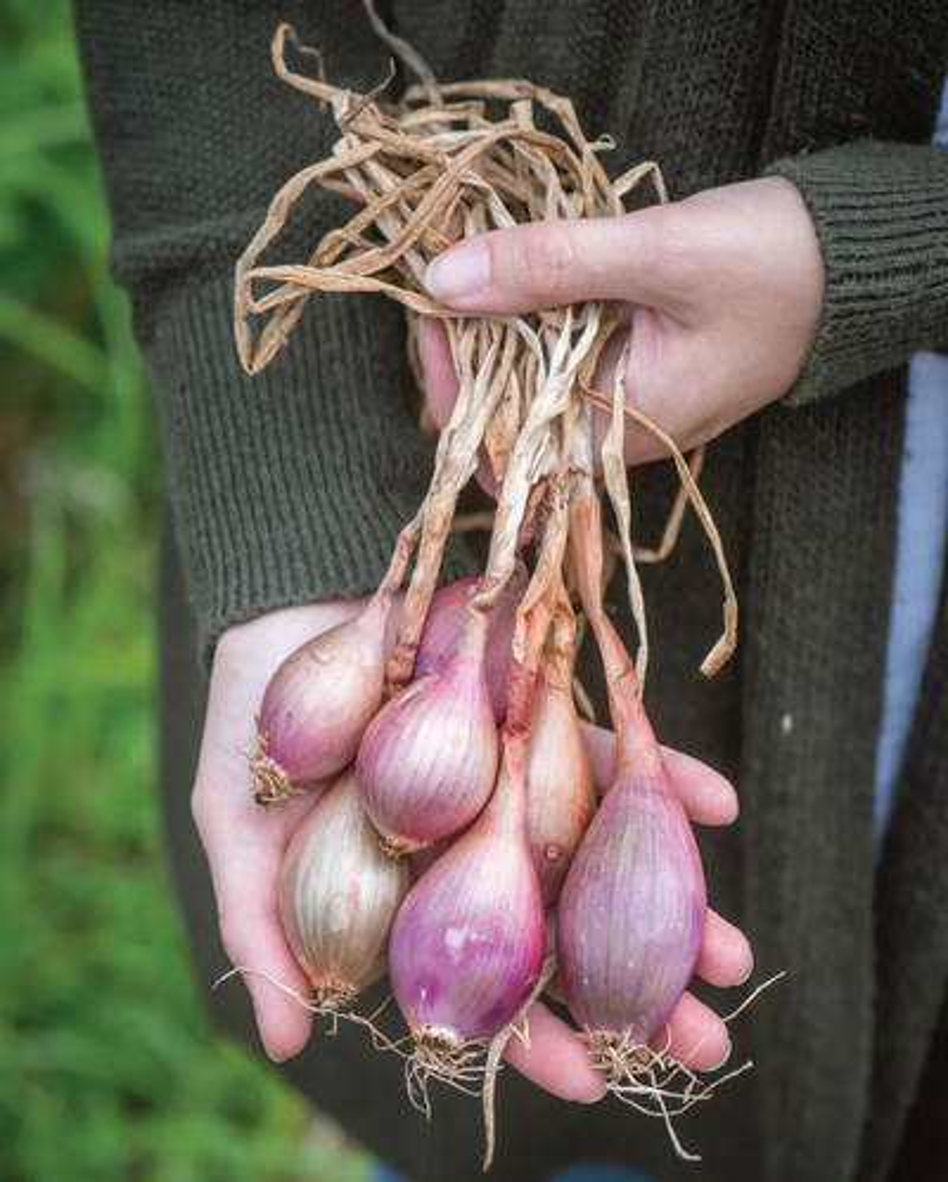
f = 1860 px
point-to-point distance the bunch of shallots seen at <484, 633>–point <323, 401> = 12.6 centimetres
point <323, 401> observed depth = 60.4 centimetres
the bunch of shallots distance from lens = 51.5 centimetres
Euclidean point <114, 105>–point <458, 325> = 16.0 centimetres
depth reading for point <788, 555> = 57.9 centimetres
point <114, 105> depth (from camera) = 62.2 centimetres
